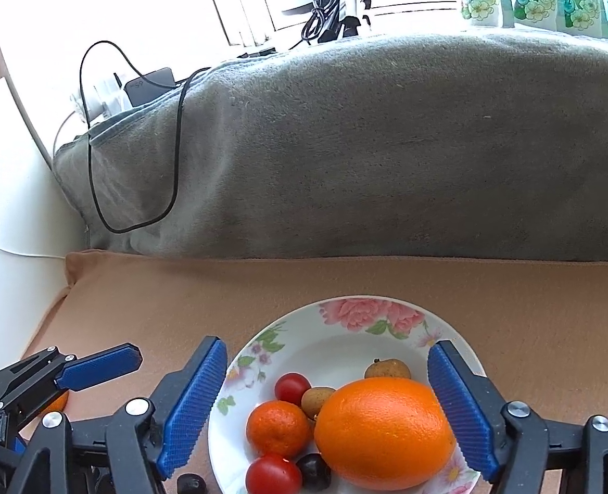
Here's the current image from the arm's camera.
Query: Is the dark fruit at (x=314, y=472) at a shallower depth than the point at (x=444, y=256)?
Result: yes
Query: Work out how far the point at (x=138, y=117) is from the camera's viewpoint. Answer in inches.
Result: 10.3
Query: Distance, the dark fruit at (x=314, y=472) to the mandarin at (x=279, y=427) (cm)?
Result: 3.6
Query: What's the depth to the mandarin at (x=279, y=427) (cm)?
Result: 16.7
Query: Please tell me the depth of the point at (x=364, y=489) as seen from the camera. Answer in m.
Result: 0.147
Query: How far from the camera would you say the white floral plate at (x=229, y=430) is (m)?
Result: 0.187
